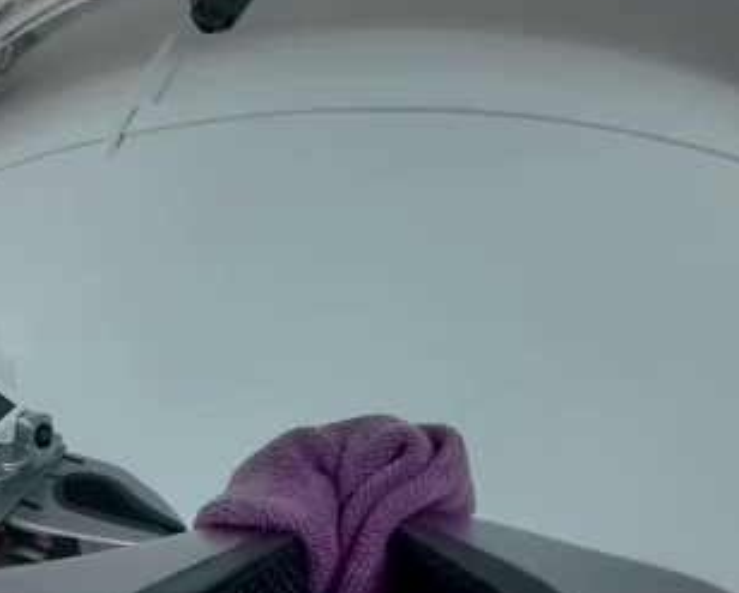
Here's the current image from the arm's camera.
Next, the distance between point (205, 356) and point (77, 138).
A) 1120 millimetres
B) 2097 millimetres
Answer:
A
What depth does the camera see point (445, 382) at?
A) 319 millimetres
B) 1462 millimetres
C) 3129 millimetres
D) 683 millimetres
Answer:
D
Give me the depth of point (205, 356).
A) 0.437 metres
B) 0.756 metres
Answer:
B
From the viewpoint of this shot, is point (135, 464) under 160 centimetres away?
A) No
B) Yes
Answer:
B
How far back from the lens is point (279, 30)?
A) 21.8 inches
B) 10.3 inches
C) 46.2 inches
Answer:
C
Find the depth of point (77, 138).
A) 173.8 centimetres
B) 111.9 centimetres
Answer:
B
